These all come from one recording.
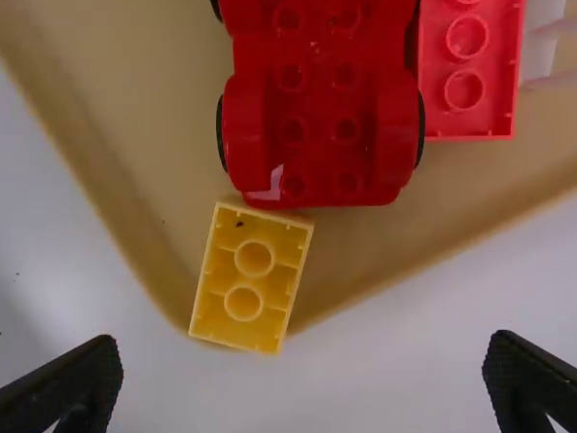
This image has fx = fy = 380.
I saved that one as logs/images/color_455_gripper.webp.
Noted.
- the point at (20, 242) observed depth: 158 millimeters
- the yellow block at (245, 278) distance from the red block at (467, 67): 98 millimeters
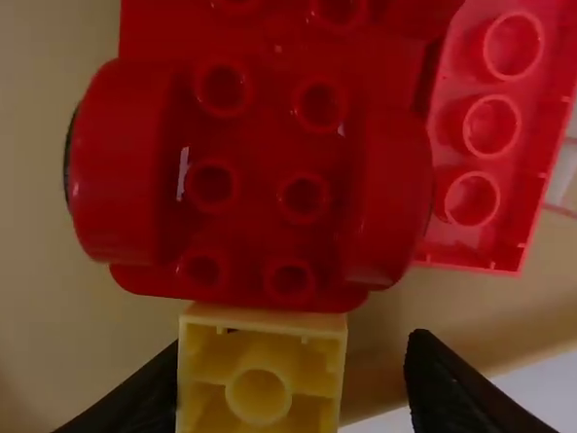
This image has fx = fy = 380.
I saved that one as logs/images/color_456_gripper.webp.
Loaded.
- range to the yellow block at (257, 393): 71 millimeters
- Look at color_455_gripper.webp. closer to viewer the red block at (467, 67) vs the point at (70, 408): The point at (70, 408)
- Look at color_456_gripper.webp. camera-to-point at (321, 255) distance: 67 millimeters
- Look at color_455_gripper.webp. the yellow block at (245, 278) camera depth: 131 millimeters
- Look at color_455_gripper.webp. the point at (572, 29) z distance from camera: 120 millimeters
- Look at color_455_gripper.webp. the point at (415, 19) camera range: 112 millimeters
